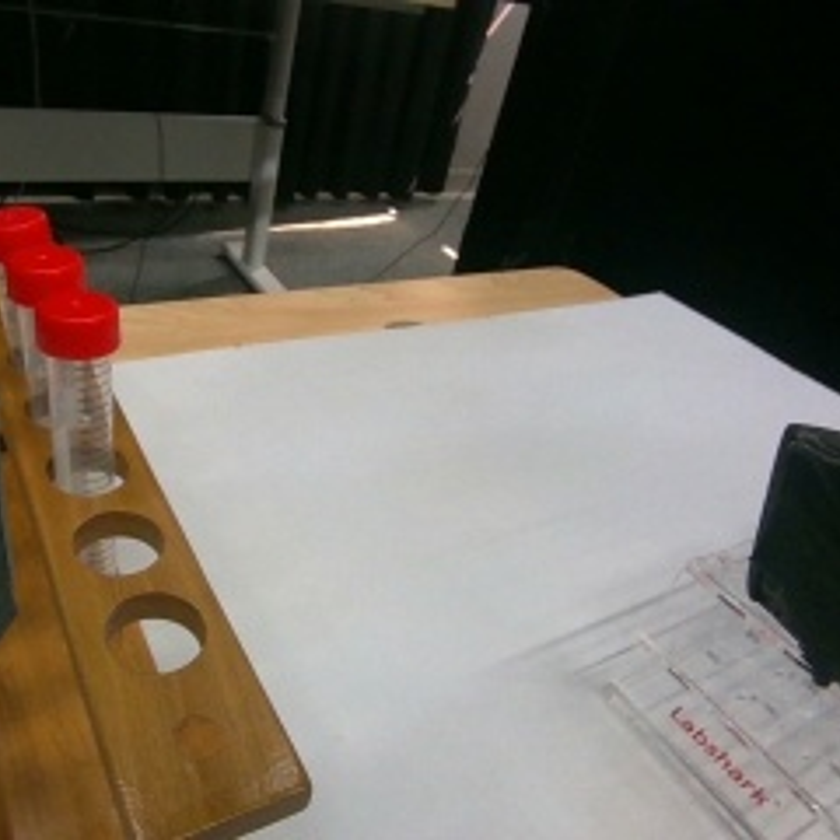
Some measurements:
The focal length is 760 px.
the depth at the brown wooden tube rack?
6 inches.

Camera distance of the red screw cap at (78,330)?
7 inches.

Checking: how far is the red screw cap at (78,330) from the brown wooden tube rack at (99,743)?
4 inches.

